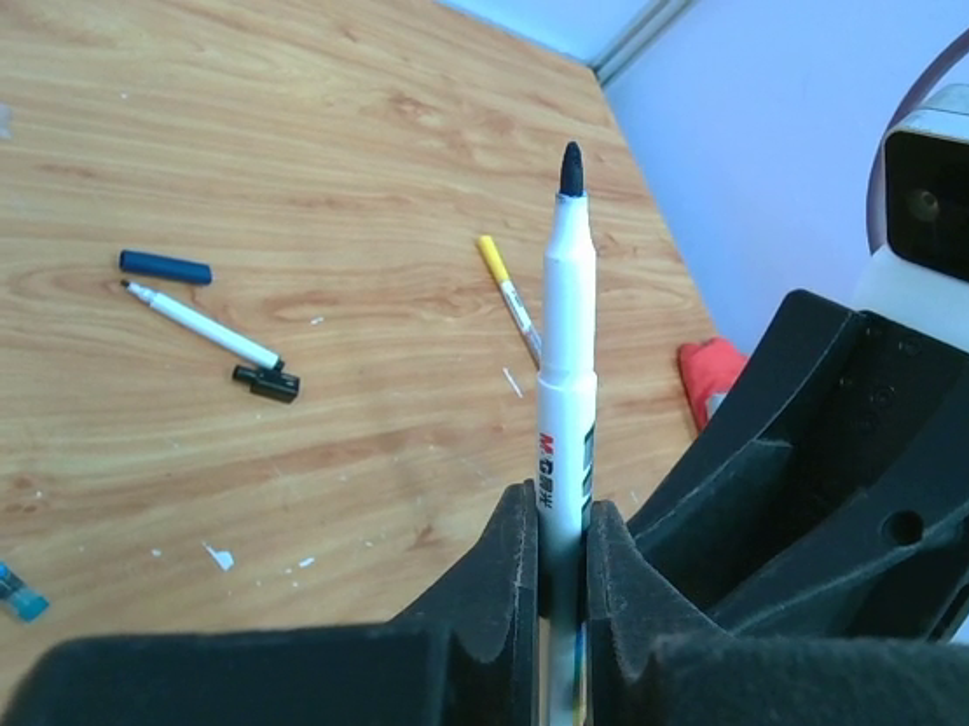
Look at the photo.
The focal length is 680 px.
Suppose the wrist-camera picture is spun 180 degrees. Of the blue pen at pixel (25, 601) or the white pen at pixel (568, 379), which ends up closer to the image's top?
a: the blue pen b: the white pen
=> a: the blue pen
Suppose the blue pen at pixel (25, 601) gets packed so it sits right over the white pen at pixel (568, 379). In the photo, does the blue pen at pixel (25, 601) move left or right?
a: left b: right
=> b: right
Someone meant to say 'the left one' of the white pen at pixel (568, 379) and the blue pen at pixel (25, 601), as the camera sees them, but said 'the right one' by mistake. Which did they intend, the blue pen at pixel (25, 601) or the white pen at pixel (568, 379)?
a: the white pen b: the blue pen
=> b: the blue pen
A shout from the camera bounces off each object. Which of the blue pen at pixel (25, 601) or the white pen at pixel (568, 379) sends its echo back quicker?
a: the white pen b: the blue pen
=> a: the white pen
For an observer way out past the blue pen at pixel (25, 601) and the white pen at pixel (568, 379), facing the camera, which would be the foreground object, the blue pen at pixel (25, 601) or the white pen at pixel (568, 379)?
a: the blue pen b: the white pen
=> a: the blue pen
